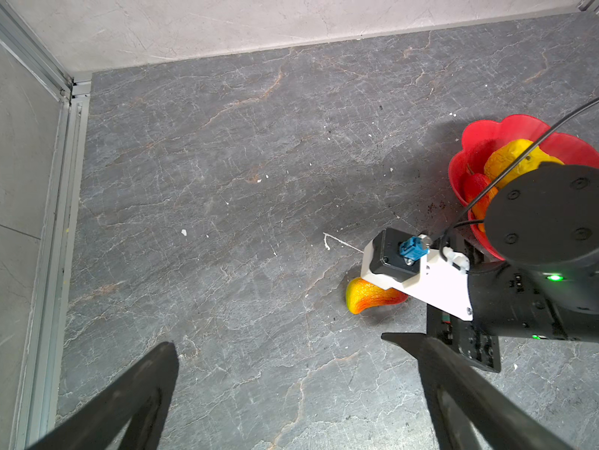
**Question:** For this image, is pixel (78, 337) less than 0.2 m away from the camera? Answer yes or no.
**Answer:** no

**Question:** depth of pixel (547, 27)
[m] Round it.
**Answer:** The depth is 0.55 m.

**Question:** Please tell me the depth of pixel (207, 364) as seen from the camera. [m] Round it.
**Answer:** Roughly 0.31 m from the viewpoint.

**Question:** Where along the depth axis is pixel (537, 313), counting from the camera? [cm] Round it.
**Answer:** Close to 18 cm.

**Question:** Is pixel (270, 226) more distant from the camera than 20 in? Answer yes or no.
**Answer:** no

